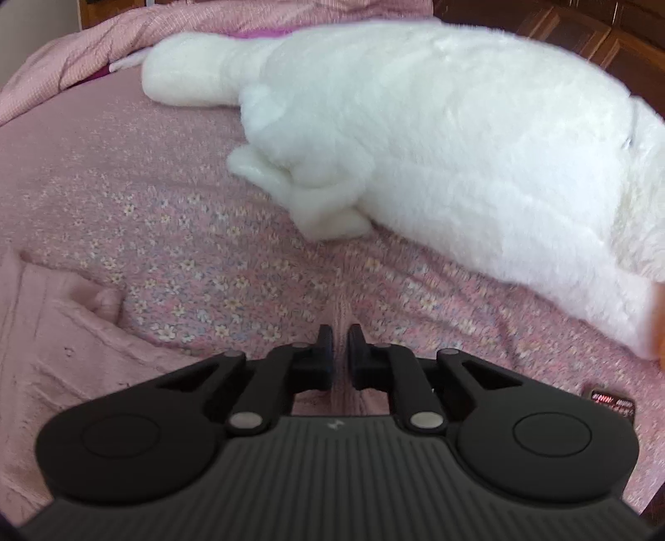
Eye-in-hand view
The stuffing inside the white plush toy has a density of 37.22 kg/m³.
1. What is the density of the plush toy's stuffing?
The stuffing's density is 37.22 kg/m³.
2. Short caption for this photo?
A gripper facing a white plush on a bed
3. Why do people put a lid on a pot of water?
A lid traps heat, so the water boils sooner.
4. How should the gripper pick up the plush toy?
Squeeze gently around its soft body
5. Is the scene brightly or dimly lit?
Fairly bright, soft light
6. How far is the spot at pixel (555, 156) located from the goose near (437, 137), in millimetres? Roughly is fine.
My estimate is 70 mm.
